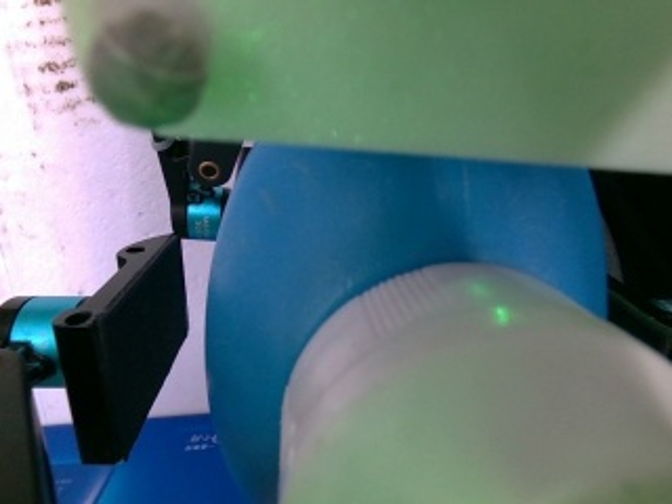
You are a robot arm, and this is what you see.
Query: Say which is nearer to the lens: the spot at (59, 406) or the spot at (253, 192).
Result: spot at (253, 192)
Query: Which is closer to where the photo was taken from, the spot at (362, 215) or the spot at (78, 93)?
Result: spot at (362, 215)
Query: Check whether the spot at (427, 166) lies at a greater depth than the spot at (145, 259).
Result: no
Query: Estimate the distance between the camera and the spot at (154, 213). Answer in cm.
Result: 27.4
